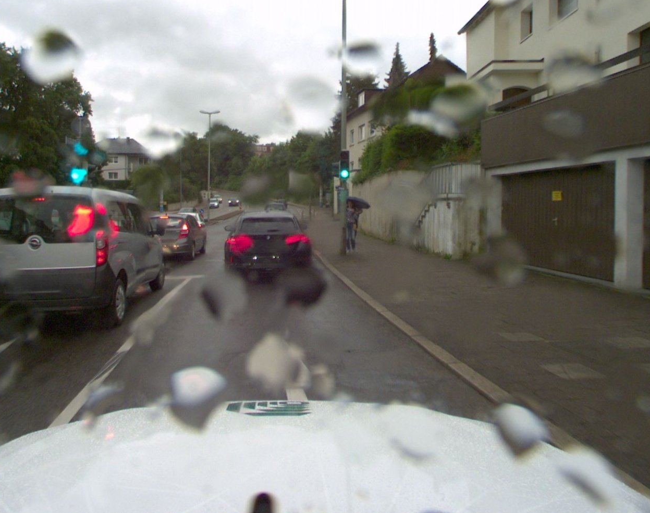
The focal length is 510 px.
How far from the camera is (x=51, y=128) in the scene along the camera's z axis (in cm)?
4956

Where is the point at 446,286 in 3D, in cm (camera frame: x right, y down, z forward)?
(215, 50, 967)

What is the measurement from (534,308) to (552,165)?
4.56m

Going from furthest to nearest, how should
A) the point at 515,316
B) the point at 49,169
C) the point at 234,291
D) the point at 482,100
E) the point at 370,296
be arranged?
the point at 49,169 > the point at 482,100 > the point at 234,291 > the point at 370,296 > the point at 515,316

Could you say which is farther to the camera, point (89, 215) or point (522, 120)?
point (522, 120)

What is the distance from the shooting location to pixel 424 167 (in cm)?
1929

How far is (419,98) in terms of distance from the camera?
2232 cm

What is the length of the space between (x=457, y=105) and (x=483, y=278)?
12277mm

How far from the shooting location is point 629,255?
9248 millimetres

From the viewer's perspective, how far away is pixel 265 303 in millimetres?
8099

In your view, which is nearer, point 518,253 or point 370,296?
point 370,296

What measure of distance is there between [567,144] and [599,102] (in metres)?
1.08

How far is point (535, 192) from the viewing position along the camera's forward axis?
12075mm

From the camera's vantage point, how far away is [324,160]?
72.7 m

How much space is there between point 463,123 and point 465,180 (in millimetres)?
1866

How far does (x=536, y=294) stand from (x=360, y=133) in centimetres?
3664

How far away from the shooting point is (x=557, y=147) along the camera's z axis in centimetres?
1064

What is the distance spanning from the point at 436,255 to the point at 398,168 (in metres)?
6.18

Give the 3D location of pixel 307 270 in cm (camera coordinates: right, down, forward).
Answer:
(-39, 25, 991)

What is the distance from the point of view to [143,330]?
6297 millimetres

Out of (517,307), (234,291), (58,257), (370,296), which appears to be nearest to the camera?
(58,257)

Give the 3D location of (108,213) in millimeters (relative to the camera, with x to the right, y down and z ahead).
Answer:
(-2757, -538, 6094)

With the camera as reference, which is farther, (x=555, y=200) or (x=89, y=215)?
(x=555, y=200)
